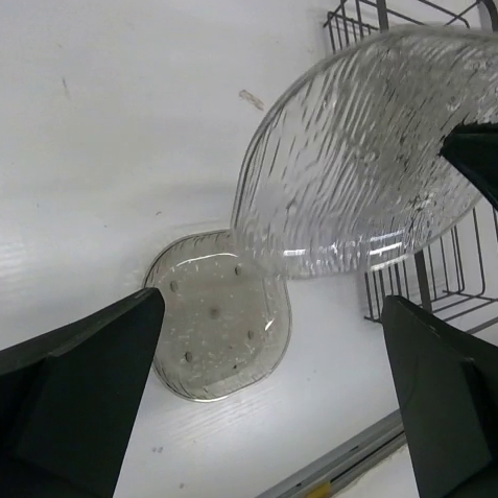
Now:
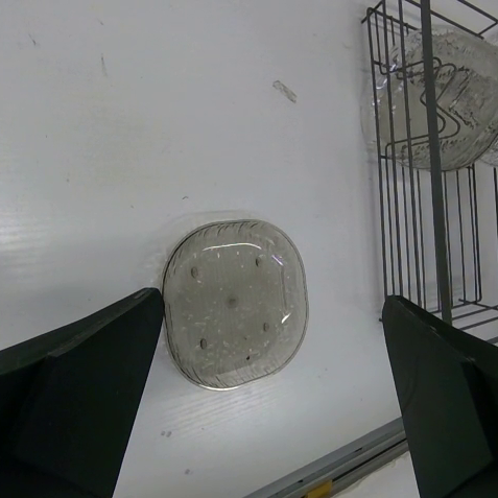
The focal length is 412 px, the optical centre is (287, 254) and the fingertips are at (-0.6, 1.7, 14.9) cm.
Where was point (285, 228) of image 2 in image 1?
[261, 235]
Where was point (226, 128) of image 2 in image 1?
[194, 142]
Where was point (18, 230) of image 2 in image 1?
out of view
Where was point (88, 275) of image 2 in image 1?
[65, 297]
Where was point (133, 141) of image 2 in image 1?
[101, 162]
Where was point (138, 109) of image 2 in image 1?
[104, 129]
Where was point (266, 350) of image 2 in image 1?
[253, 357]
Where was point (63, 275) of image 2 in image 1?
[40, 299]
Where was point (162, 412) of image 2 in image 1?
[152, 429]
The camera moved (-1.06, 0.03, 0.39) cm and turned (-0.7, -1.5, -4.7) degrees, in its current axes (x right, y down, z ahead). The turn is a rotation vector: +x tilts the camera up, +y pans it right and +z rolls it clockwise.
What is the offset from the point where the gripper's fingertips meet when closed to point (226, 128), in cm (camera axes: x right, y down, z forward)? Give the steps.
Match in image 1: (194, 142)
Lens distortion: small
Corrected for the turn = (194, 142) rotated by (0.7, 1.5, 4.7) degrees = (215, 130)
Shift in x = 215 - 226 = -11 px
Pixels from centre = 215 - 287 = -72 px
Depth = (focal length × move right - pixels from centre × move ahead) / shift = (412 × (-1.06) - (-72) × 0.39) / (-11) = (-436.72 - (-28.08)) / (-11) = -408.64 / (-11) = 37.1 cm
Right of the camera = (x - centre x) × depth / focal length = (226 - 287) × 37.1 / 412 = -5.5 cm
Down from the camera = (y - centre y) × depth / focal length = (128 - 254) × 37.1 / 412 = -11.3 cm
From the fingertips = (right, down, depth) - fingertips = (-5.5, -11.3, 37.1) - (-0.6, 1.7, 14.9) = (-4.9, -13.0, 22.2) cm
If I closed now, would that point be between the fingertips? no
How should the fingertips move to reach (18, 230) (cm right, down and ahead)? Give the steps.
Match in image 1: out of view, so can't triangulate
Depth by eye ≈ 27.5 cm
Right of the camera ≈ -18.2 cm
Down from the camera ≈ -1.6 cm
From the fingertips = (right, down, depth) - fingertips = (-18.2, -1.6, 27.5) - (-0.6, 1.7, 14.9) = (-17.6, -3.3, 12.6) cm
If I closed now, would that point be between the fingertips? no
